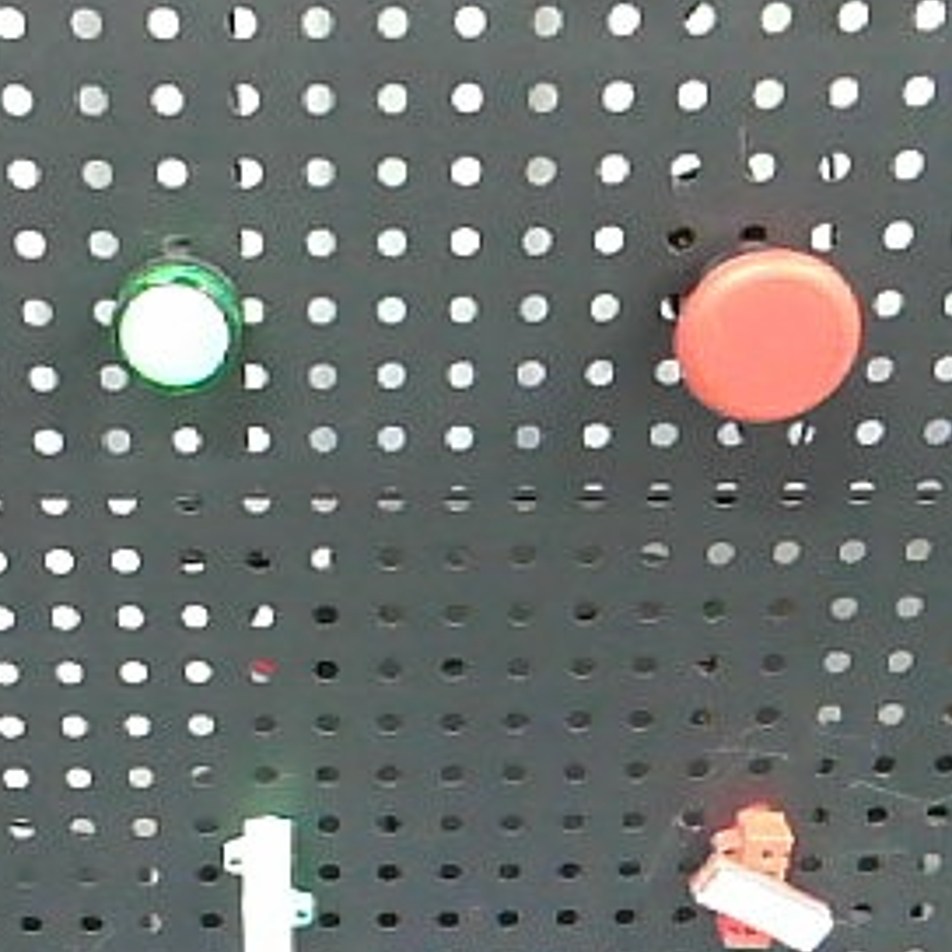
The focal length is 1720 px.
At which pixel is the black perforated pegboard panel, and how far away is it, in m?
(176, 491), 0.403 m
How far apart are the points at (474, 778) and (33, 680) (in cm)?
11.4
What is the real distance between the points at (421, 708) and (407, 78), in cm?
15.6
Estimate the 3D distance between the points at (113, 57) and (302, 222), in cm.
5.2
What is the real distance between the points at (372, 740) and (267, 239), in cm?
13.3
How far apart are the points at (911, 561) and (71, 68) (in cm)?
22.6
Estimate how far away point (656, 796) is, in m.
0.441
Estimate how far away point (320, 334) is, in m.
0.387
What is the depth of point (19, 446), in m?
0.395
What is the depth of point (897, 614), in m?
0.422
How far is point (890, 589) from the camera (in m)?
0.418
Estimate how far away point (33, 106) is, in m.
0.361
